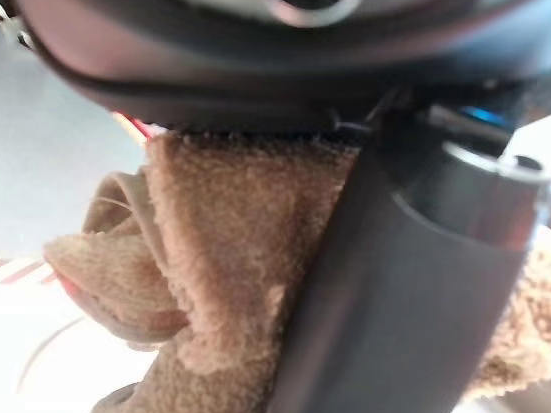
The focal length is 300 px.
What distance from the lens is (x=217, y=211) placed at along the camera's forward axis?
0.079 metres

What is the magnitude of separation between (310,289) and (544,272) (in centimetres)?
6.6

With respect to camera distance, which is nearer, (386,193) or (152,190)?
(386,193)

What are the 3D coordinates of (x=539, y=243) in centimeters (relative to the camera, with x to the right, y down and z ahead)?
(7.4, 1.0, 7.9)

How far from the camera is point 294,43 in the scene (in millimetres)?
54

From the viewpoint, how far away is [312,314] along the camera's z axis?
7.4cm

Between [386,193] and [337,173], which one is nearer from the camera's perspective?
[386,193]

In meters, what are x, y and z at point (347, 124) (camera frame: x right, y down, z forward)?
(0.016, -0.018, 0.069)

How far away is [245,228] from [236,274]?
0.041ft

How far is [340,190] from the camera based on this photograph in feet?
0.256

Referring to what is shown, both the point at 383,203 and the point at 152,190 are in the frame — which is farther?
the point at 152,190

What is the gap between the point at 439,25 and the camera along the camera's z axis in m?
0.048

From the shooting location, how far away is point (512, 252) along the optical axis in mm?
58

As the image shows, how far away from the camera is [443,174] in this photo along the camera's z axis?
0.055 metres

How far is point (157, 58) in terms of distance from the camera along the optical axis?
2.28 inches

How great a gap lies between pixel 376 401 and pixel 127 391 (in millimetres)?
76

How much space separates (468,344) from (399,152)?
0.046m

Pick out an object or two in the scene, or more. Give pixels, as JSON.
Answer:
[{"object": "brown fleecy cloth", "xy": [232, 249]}]
